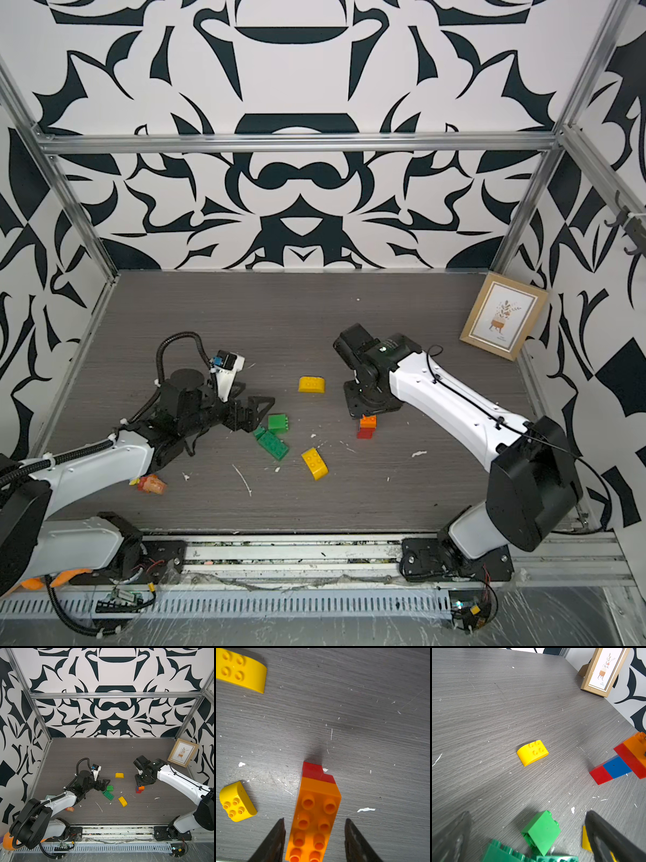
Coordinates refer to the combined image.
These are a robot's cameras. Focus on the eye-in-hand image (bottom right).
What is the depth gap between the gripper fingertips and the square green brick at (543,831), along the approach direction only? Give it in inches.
1.2 in
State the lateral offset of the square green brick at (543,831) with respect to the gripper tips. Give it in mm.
right by 22 mm
